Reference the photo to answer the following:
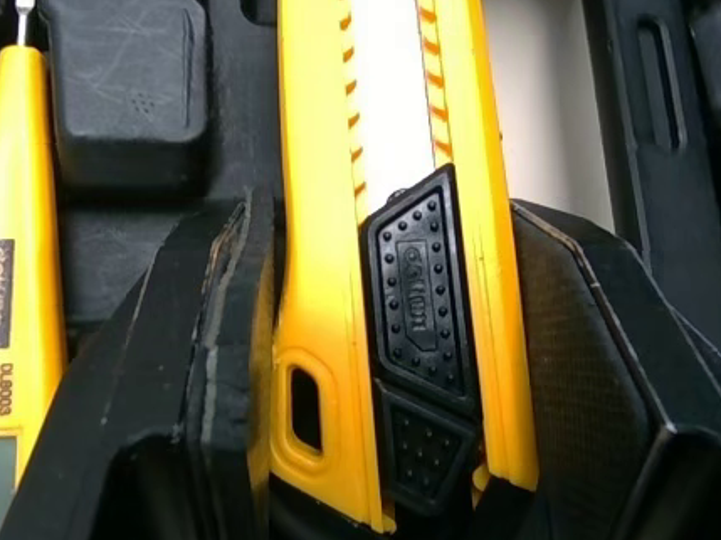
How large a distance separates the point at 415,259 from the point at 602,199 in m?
0.04

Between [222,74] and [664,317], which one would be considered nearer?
[664,317]

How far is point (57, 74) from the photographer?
0.09 m

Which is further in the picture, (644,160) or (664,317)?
(644,160)

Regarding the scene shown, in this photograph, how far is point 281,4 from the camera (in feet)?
0.31

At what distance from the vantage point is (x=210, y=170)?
0.10 m

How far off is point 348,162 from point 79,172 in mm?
39

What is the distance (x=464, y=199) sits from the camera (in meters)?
0.09

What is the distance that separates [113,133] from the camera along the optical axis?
8.9cm

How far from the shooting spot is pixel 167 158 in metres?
0.09

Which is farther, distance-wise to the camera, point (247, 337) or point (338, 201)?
point (338, 201)

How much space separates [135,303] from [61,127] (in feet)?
0.11

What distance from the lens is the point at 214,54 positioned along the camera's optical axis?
102 mm

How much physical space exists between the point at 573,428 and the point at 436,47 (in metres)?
0.06

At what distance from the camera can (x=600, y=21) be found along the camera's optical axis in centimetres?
10.8

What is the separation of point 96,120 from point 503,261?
0.193 feet

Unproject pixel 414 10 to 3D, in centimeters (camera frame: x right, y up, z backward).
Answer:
(0.8, 3.9, -9.6)

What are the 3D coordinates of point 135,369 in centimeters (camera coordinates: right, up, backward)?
(-2.1, -0.9, -6.2)

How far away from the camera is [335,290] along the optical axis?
86mm

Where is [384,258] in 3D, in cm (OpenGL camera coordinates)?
(0.3, 0.2, -8.8)
